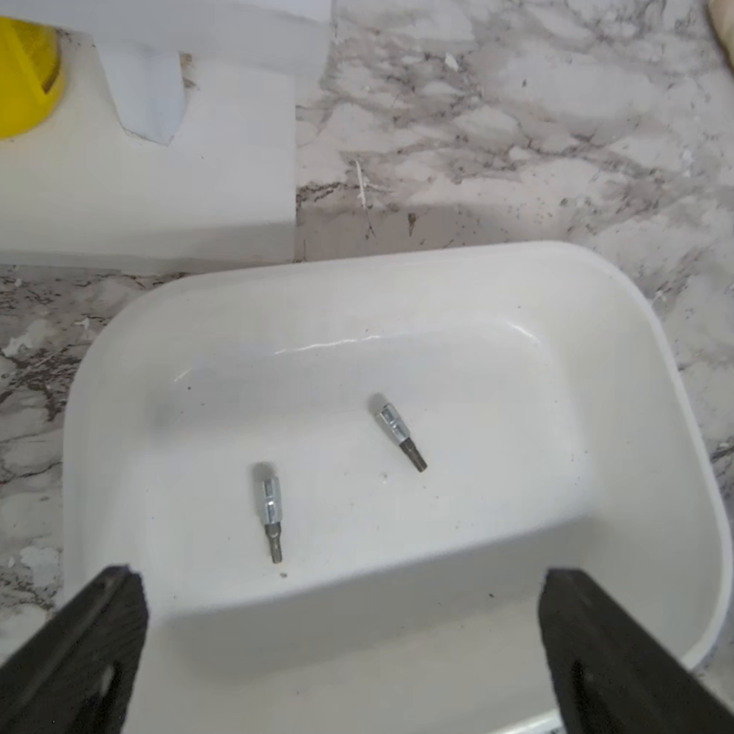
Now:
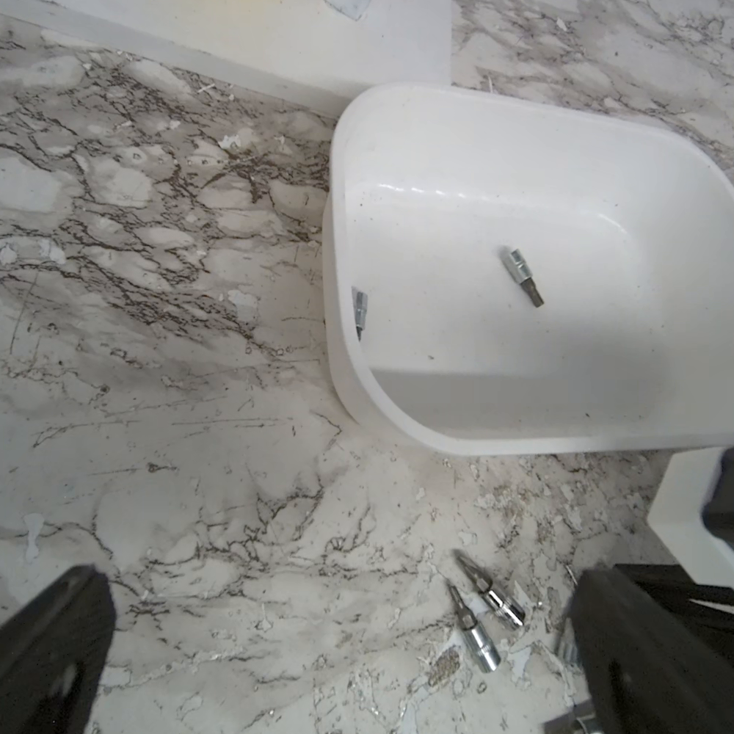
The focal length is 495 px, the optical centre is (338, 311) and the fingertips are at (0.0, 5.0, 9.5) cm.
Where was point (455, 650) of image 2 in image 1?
out of view
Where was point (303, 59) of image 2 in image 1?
[96, 218]
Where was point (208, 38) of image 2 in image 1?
out of view
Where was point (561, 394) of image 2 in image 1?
[455, 580]
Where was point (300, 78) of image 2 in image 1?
[90, 247]
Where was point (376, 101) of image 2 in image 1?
[143, 313]
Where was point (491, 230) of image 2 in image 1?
[361, 376]
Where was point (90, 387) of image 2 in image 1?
out of view
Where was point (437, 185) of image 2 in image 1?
[278, 346]
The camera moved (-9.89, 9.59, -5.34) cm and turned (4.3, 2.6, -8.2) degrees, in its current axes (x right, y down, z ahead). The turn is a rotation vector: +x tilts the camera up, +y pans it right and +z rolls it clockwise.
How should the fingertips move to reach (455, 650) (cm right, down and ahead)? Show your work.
Same point in image 1: out of view, so can't triangulate
Depth: about 22.2 cm
Right of the camera: about 5.2 cm
Down from the camera: about 14.3 cm
From the fingertips = (right, down, depth) - fingertips = (5.2, 14.3, 22.2) - (0.0, 5.0, 9.5) = (5.2, 9.3, 12.7) cm
Between the fingers? no
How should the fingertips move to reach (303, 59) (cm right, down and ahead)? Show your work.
Same point in image 1: (96, 218)
Lens distortion: small
With the camera's turn undone = (96, 218) rotated by (-4.3, -2.6, 8.2) degrees = (85, 219)
Shift in x = 85 - 303 = -218 px
Pixels from centre = 85 - 338 = -253 px
Depth = (focal length * move right - pixels from centre * move ahead) / shift = (495 * (-9.89) - (-253) * (-5.34)) / (-218) = (-4895.55 - 1351.02) / (-218) = -6246.57 / (-218) = 28.7 cm
Right of the camera: about -2.1 cm
Down from the camera: about -13.8 cm
From the fingertips = (right, down, depth) - fingertips = (-2.1, -13.8, 28.7) - (0.0, 5.0, 9.5) = (-2.1, -18.8, 19.2) cm
Between the fingers? no
